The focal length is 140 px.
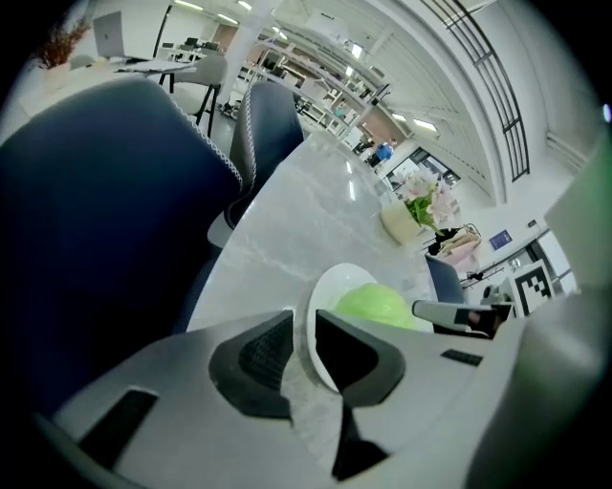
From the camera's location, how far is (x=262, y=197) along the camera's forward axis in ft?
0.575

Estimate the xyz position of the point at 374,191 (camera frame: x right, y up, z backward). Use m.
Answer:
(0.265, 0.199, -0.510)

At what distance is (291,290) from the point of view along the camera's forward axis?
0.452 ft

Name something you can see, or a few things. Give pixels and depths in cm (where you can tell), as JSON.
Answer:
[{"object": "white plate", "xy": [330, 286], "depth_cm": 16.7}, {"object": "vegetable", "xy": [374, 305]}]

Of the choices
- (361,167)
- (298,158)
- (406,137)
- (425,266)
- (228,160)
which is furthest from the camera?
(406,137)

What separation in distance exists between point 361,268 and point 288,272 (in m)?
0.127

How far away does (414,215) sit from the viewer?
1.087 feet

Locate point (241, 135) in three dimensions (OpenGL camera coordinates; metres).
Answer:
(-0.132, 0.224, -0.245)

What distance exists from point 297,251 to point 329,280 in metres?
0.052

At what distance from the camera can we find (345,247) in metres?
0.223

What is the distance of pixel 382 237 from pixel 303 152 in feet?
0.926

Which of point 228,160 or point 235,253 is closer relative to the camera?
point 235,253

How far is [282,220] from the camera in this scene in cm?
17.6

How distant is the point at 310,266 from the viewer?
16.6 cm

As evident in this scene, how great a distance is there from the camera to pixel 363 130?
5489 millimetres

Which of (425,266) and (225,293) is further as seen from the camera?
(425,266)

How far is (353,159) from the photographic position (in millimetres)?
607

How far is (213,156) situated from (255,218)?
0.141 m
